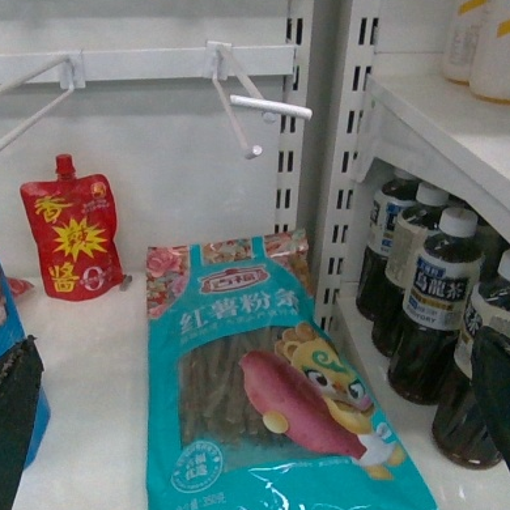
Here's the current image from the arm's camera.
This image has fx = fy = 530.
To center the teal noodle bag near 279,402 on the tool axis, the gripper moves 5.3 cm right and 25.7 cm down.
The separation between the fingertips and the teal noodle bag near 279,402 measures 34.5 cm.
